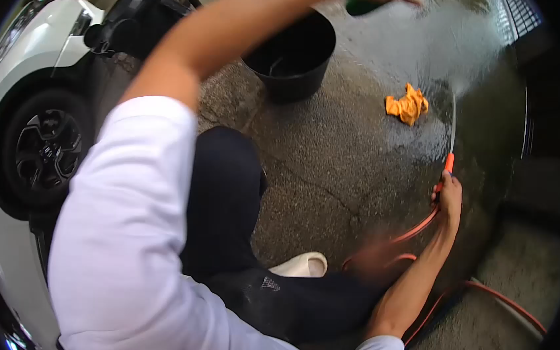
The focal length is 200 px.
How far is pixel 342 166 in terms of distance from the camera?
65.2 cm

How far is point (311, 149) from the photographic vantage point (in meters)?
0.662

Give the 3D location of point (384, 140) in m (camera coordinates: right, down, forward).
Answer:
(0.359, -0.121, 0.625)

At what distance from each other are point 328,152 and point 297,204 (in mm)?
200

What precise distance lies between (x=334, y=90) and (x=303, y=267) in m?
0.616

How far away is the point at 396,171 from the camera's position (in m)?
0.625

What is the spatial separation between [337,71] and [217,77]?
0.447 m

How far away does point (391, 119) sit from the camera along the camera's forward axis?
0.615 meters

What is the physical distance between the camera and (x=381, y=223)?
640mm

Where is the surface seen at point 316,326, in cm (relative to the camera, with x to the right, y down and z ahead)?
(10.3, 40.7, 42.9)

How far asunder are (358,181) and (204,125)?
59.0 centimetres

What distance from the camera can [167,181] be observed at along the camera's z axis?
0.127 meters

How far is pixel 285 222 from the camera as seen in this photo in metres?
0.689

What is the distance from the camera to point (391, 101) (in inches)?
23.55

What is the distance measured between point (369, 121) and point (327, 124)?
0.147 metres

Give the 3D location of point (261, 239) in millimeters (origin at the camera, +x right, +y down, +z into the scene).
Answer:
(-66, 233, 707)

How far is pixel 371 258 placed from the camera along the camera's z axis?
0.644m
